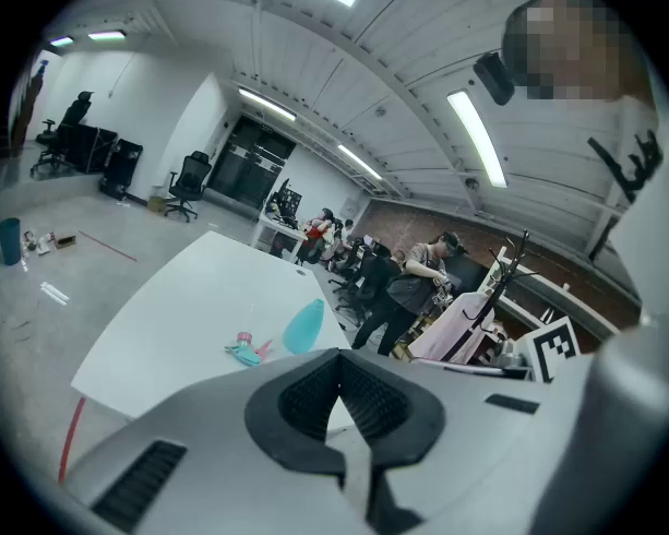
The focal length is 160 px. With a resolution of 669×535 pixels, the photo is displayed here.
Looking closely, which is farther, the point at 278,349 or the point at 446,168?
the point at 446,168

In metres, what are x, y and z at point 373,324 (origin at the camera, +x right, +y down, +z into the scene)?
(0.408, 0.598, 1.637)

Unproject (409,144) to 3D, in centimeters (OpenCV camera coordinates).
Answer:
(134.4, -221.6, 241.4)

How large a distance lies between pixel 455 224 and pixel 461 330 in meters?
2.910

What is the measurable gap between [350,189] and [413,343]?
5.537m

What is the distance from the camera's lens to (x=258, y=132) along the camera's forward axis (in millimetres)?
3868

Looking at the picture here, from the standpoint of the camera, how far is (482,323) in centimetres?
87.7

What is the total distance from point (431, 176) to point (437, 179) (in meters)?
0.137

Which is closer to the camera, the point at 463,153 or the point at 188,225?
the point at 463,153

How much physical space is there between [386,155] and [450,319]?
3653mm

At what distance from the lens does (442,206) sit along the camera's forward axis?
3.245 meters

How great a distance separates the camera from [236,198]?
4507 millimetres

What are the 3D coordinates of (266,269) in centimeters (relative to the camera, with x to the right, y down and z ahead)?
(-30.4, 0.7, 71.2)

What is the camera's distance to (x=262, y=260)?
0.764 meters

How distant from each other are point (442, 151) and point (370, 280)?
2126 mm

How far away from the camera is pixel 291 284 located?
71.7 cm

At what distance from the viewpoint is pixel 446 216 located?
3.175m

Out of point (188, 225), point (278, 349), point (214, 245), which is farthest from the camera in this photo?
point (188, 225)

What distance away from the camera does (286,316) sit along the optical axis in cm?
50.1

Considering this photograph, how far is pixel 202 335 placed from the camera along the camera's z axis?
279 millimetres

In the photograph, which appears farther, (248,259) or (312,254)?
(312,254)

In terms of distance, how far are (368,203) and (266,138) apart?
13.333 feet

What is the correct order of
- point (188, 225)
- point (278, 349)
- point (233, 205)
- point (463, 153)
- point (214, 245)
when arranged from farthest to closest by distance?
point (233, 205) → point (188, 225) → point (463, 153) → point (214, 245) → point (278, 349)
